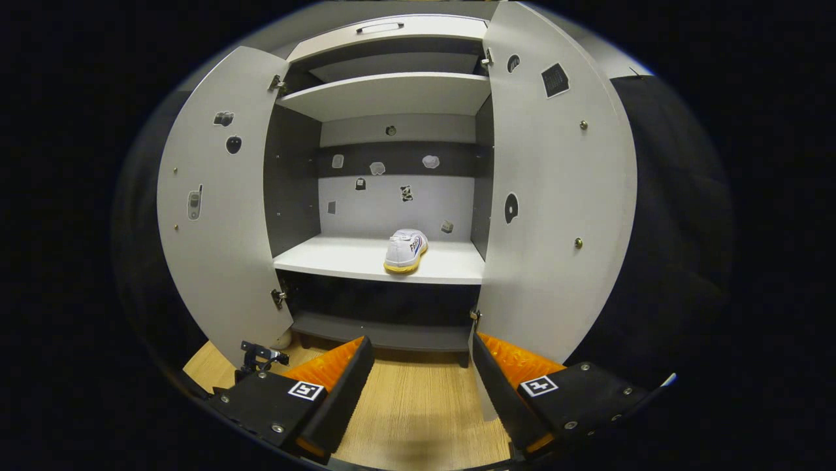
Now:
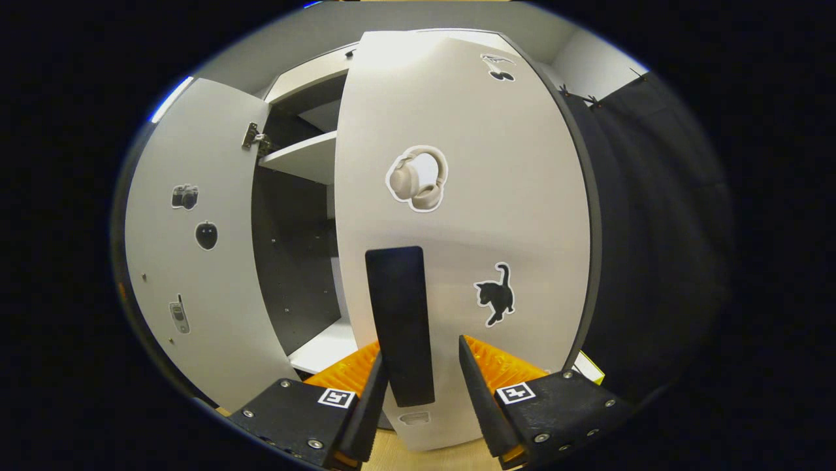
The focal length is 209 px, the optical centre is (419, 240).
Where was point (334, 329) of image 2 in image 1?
[314, 240]
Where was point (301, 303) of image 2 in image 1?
[291, 212]
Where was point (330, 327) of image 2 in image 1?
[311, 239]
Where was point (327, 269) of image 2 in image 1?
[314, 188]
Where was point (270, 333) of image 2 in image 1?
[263, 233]
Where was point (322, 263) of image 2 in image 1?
[311, 182]
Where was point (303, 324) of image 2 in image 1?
[290, 231]
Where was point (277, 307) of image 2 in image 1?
[272, 211]
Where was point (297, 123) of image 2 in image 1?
[306, 76]
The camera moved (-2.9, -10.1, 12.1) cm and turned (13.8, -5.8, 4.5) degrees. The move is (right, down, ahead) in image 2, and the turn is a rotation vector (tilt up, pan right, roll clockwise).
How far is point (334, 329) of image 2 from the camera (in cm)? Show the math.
In image 1: (314, 240)
Lens distortion: too large to triangulate
Estimated depth ≈ 47.6 cm
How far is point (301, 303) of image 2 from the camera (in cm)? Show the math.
In image 1: (291, 212)
Lens distortion: too large to triangulate
Estimated depth ≈ 39.8 cm
